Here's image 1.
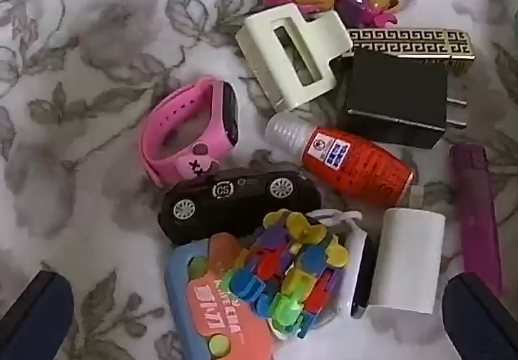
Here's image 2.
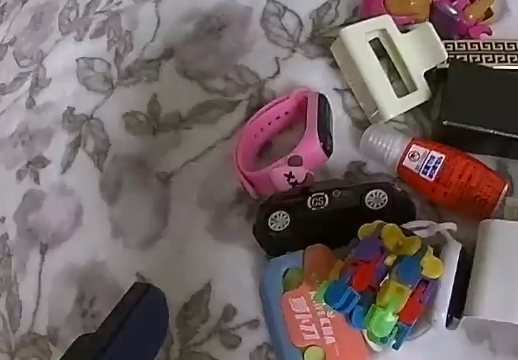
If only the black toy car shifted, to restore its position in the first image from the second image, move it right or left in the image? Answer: left
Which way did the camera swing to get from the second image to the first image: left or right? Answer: right
